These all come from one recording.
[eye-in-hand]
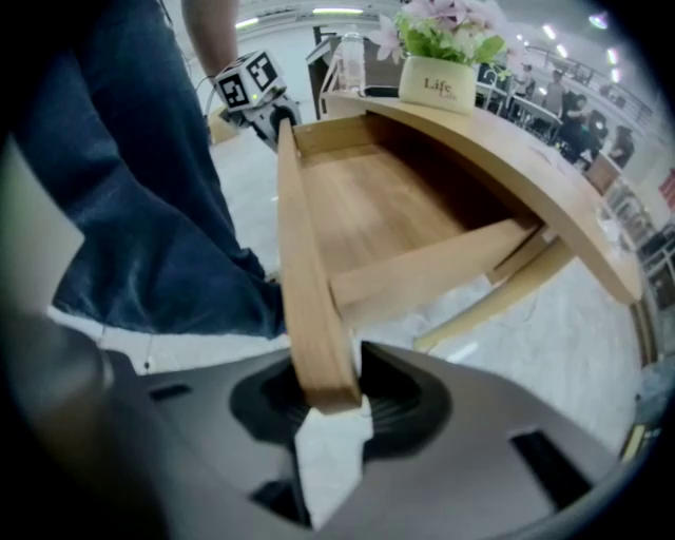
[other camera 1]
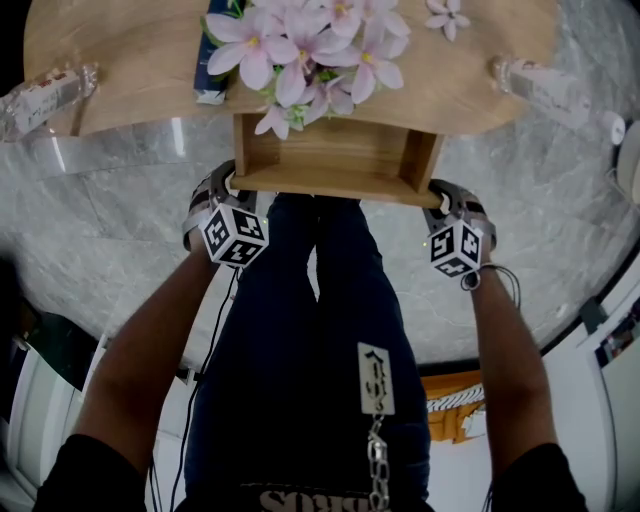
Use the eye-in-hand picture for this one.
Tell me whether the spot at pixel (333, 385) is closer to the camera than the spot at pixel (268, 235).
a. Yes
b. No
a.

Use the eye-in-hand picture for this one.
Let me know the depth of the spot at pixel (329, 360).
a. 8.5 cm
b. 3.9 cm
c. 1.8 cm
a.

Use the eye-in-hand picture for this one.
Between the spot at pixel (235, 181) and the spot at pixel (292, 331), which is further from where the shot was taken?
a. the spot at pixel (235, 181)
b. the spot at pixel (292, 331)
a.

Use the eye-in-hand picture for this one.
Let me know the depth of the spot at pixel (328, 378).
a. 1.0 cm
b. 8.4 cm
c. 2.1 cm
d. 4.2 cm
b.

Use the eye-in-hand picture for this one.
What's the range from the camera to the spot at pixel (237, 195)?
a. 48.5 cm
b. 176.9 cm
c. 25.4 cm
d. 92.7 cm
d.

